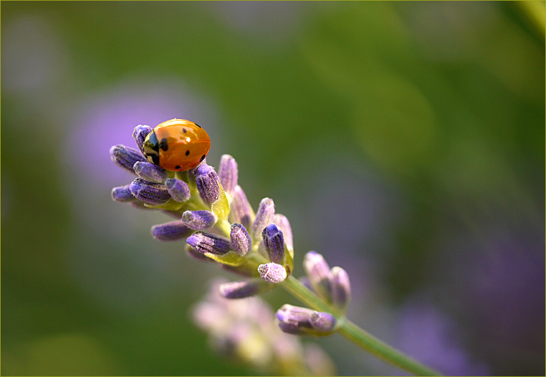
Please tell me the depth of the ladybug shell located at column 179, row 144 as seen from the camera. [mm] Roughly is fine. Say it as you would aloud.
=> sixty-two millimetres
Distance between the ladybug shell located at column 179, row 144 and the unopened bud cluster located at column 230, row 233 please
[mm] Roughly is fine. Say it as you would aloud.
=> eleven millimetres
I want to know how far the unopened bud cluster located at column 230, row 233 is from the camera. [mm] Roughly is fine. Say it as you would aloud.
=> sixty-two millimetres
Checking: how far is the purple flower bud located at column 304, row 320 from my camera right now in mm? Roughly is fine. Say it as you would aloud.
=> sixty-two millimetres
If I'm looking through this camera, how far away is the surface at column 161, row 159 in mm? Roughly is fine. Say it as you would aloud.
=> sixty-one millimetres
